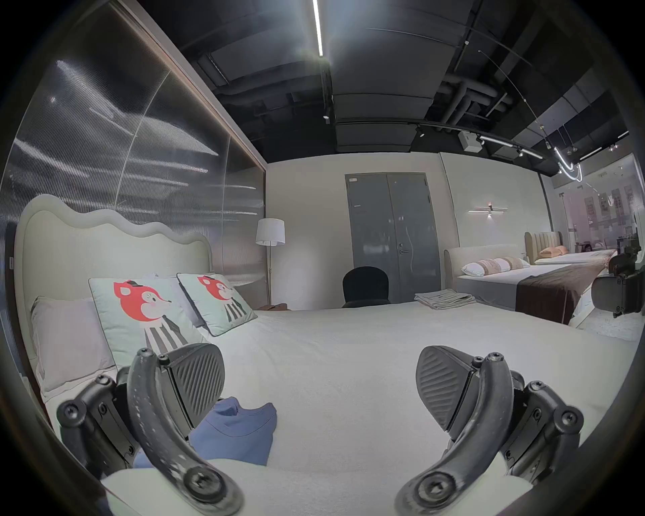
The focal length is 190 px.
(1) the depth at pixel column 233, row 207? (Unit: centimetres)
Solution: That's 207.3 centimetres.
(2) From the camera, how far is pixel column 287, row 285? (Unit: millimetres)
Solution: Looks like 2858 millimetres.
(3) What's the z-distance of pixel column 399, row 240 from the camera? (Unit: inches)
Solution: Looks like 111.3 inches.
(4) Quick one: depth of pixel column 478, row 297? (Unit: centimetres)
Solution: That's 186.2 centimetres.
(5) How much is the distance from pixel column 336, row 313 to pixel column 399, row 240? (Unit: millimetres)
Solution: Looks like 2076 millimetres.
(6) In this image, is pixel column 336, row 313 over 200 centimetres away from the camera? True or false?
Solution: false
